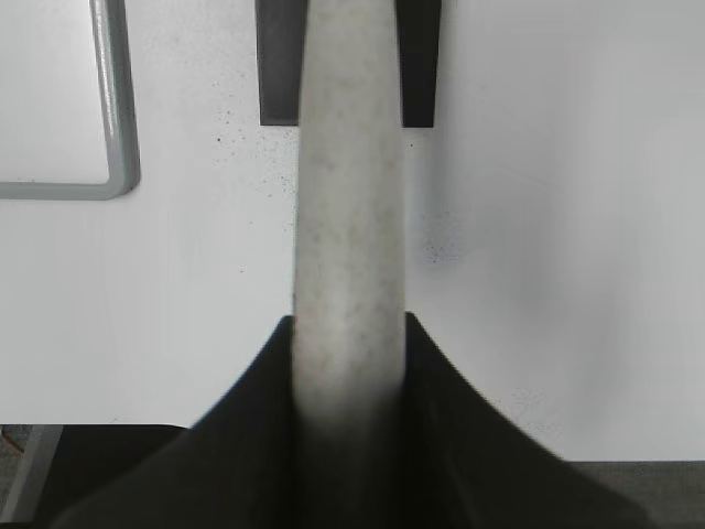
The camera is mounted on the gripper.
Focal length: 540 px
Is the spot at (x=201, y=225) in front of the spot at (x=451, y=489), as seen from the camera? No.
Camera distance of the spot at (x=182, y=343), in mm? 276
quick q: the spot at (x=501, y=121) farther from cam than the spot at (x=191, y=364)? No.
